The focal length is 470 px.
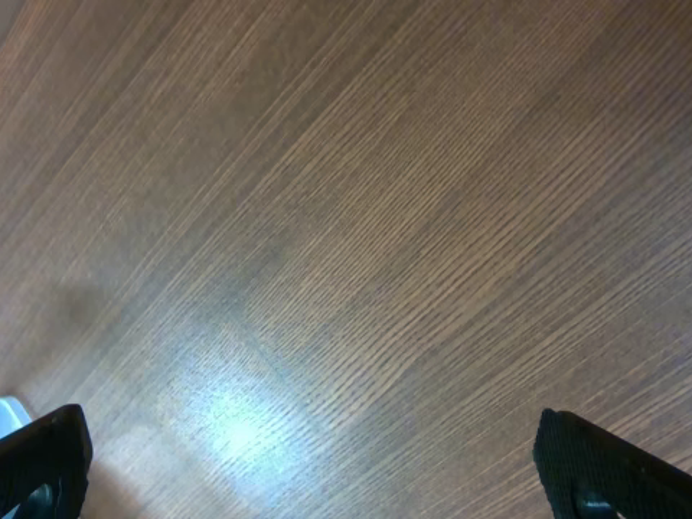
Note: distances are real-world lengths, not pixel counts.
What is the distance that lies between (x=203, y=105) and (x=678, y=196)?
263mm

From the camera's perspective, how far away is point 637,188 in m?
0.225

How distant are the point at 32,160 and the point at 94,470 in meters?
0.237

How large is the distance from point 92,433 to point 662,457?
353 millimetres

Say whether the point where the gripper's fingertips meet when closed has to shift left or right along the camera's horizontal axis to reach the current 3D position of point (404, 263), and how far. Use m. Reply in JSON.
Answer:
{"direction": "right", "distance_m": 0.036}

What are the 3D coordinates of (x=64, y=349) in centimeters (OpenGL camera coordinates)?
(-21.1, -6.7, -33.9)

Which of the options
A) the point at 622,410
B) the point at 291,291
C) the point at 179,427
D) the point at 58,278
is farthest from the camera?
the point at 58,278

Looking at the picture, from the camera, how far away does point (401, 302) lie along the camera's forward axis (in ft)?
0.855

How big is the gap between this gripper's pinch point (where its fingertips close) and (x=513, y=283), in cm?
17.5

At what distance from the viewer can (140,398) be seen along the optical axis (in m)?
0.319

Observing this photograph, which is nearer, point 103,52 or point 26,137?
point 103,52

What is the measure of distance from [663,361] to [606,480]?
184 millimetres

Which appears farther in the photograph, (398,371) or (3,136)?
(3,136)

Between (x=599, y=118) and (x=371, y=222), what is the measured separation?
0.122 metres

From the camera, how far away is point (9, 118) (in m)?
0.347

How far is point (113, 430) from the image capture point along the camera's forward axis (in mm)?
328

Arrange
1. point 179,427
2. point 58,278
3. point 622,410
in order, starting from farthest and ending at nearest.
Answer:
1. point 58,278
2. point 179,427
3. point 622,410

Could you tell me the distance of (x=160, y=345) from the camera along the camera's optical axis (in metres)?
0.312

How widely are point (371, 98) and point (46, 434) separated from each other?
9.01 inches

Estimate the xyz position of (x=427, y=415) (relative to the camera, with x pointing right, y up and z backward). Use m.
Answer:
(0.044, -0.086, -0.259)

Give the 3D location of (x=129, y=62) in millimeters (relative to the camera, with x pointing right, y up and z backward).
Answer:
(-148, 134, -310)

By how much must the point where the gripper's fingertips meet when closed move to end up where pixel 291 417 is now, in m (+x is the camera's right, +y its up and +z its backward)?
(-0.029, -0.062, -0.189)

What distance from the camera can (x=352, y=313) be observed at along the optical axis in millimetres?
269

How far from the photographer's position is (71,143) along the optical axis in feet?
1.078

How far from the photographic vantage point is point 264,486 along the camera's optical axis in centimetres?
29.1

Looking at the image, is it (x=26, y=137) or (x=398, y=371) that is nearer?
(x=398, y=371)

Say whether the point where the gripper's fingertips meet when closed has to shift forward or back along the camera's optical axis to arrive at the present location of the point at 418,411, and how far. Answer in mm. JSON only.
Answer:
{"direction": "forward", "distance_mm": 165}
